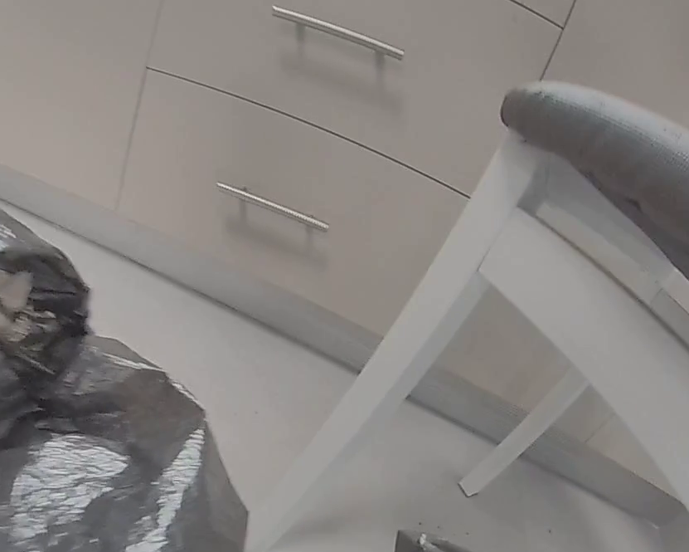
Distance between point column 551, row 149 and point column 356, row 476 please
[cm] -> roughly 47.6 centimetres
distance point column 509, row 485 and point column 570, row 378
[cm] -> It's about 26.2 centimetres.
Range to point column 570, row 378? [cm] -> Maybe 53.5 centimetres.
what depth is point column 509, row 485 at
[cm] -> It's roughly 68.8 centimetres from the lens.
Guess how far point column 393, row 269 is from the lens. [cm] -> About 60.3 centimetres from the camera.
How much distance lies between point column 532, row 101 and point column 21, row 10, point to point? [cm] -> Somewhere around 67.8 centimetres.
